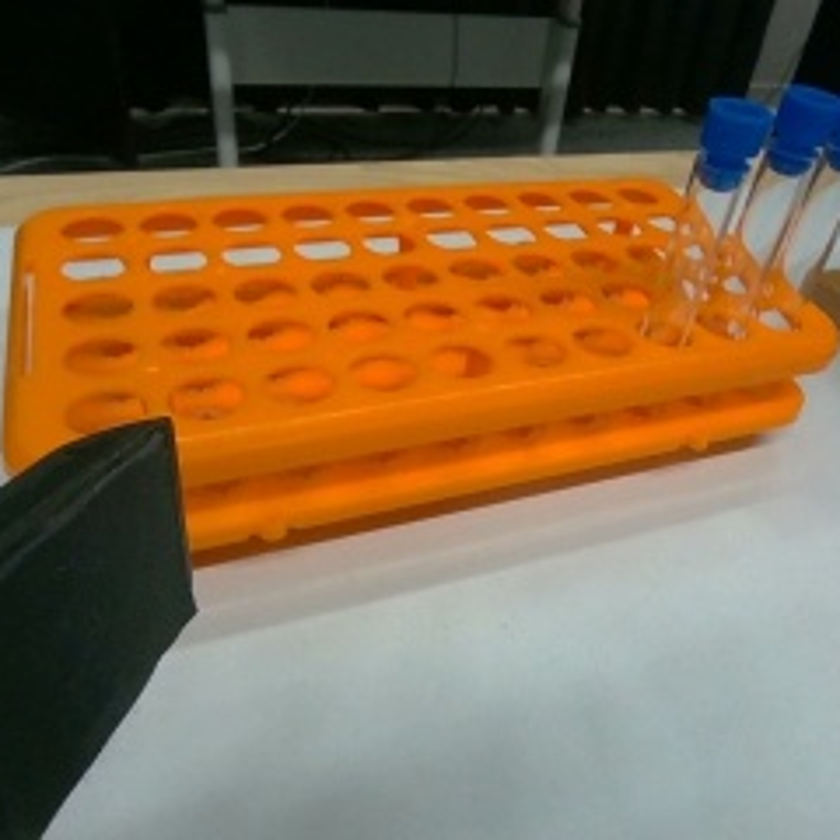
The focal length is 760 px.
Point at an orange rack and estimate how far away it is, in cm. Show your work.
Location: (390, 358)
Opposite edges: (4, 386), (836, 336)
Apparent size = sqrt((836 - 4)^2 + (386 - 336)^2) = 834 px
Real size ≈ 24.1 cm
Depth = focal length * real size / apparent size = 760 * 24.1 / 834 = 22.0 cm
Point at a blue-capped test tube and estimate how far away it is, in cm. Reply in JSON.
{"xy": [736, 124], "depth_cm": 18.7}
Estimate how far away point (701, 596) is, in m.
0.220
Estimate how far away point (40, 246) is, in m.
0.226
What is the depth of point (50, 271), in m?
0.217
